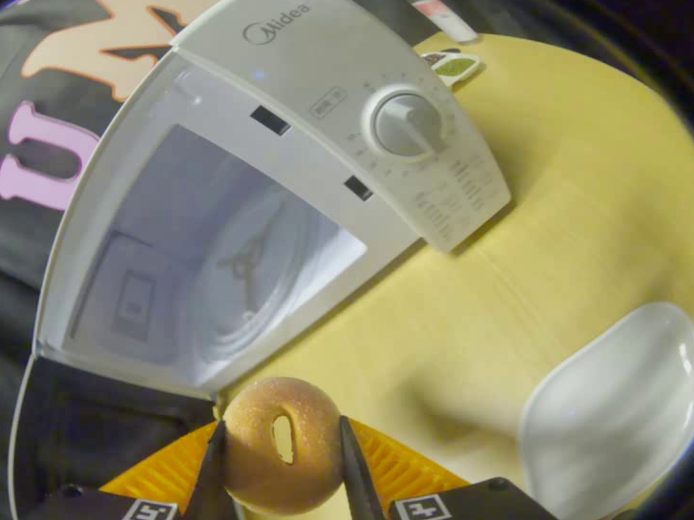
(1) Could you estimate how much farther the point at (165, 272) is from the camera than the point at (506, 370) (centimetres)? Round it.
Solution: 23
(2) Could you estimate how much farther the point at (97, 302) is from the camera than the point at (69, 225) (centimetres)? Round it.
Solution: 13
(3) Could you estimate how much farther the point at (489, 216) is from the camera than the point at (289, 115) (centimetres)? Round it.
Solution: 9
(4) depth of the point at (436, 118)
(in centimetres) Round it.
Solution: 15
